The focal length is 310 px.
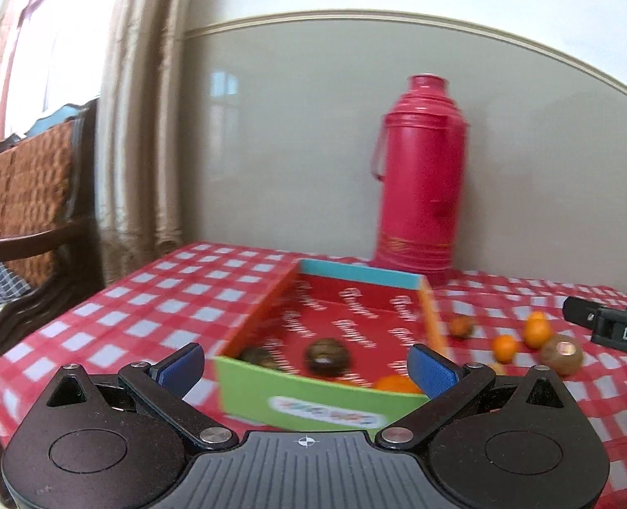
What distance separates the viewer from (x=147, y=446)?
0.05 metres

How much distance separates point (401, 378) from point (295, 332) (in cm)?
14.7

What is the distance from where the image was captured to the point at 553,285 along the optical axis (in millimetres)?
523

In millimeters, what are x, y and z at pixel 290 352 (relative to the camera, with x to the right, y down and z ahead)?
(-23, 98, 297)

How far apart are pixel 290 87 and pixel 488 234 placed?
517 millimetres

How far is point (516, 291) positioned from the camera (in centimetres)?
48.4

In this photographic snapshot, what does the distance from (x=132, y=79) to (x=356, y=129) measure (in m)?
0.49

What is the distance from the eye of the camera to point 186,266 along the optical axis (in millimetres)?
515

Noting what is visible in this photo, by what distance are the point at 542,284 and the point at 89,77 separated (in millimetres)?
1506

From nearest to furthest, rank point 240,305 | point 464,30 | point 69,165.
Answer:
point 240,305 < point 464,30 < point 69,165

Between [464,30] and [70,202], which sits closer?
[464,30]

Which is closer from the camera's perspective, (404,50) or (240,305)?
(240,305)

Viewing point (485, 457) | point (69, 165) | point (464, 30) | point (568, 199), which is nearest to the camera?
point (485, 457)

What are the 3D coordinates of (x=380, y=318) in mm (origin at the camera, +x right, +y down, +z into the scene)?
(85, 80, 379)

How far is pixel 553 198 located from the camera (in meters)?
0.52

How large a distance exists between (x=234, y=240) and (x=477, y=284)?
1.728 feet

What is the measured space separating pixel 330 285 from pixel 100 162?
1.900 ft

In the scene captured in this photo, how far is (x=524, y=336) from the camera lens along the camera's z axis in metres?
0.32

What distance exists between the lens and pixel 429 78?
42.8 cm

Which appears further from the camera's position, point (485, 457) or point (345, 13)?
point (345, 13)

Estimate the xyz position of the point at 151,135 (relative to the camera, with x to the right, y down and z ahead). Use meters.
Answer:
(-0.361, -0.274, 0.592)

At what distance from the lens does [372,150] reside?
58.9 centimetres

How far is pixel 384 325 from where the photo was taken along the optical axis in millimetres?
362
